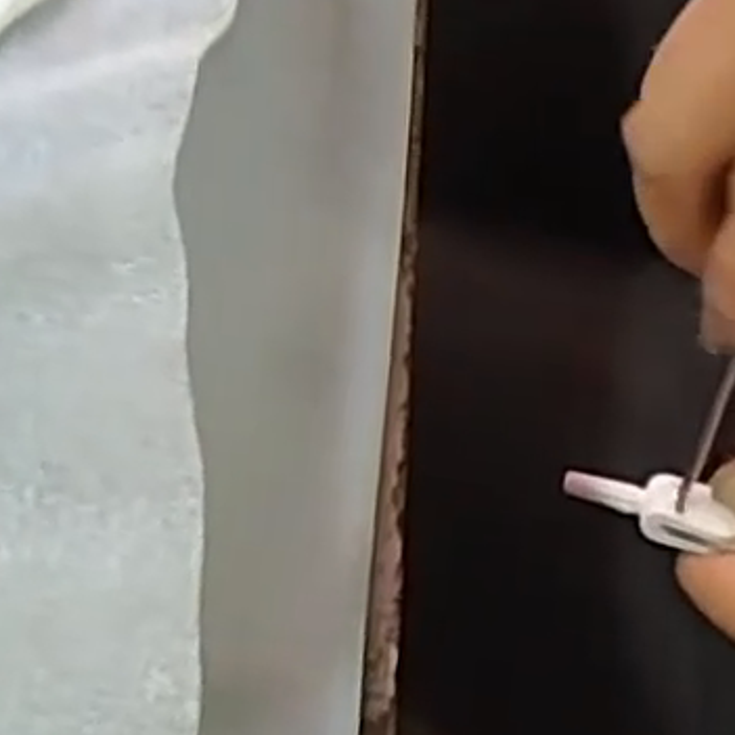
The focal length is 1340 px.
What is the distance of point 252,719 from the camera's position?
0.215m

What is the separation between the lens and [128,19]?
0.739ft

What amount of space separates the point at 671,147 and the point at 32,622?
142 mm

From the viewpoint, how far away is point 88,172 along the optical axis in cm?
20.4

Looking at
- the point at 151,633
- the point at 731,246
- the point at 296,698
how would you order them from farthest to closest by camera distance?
1. the point at 731,246
2. the point at 296,698
3. the point at 151,633

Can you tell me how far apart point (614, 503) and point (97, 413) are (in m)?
0.154

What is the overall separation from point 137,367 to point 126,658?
4.1 cm

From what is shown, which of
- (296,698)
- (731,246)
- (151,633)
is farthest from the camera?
(731,246)

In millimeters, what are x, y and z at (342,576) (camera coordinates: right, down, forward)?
(-4, 34, 224)

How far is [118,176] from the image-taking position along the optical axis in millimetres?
200

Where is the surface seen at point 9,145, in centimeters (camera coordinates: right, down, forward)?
(-5.9, -3.6, 21.8)

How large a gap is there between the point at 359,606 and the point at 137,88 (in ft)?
0.298

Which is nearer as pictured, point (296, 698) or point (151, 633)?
point (151, 633)

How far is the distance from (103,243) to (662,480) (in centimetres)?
16.8

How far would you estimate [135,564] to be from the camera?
7.74 inches

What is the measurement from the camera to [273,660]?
0.716ft

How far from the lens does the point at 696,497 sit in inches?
12.45

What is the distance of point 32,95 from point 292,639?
99mm

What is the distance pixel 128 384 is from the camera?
0.199m

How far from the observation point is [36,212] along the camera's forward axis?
20.9 cm

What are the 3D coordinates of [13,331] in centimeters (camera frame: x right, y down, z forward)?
(-5.6, -0.6, 21.3)
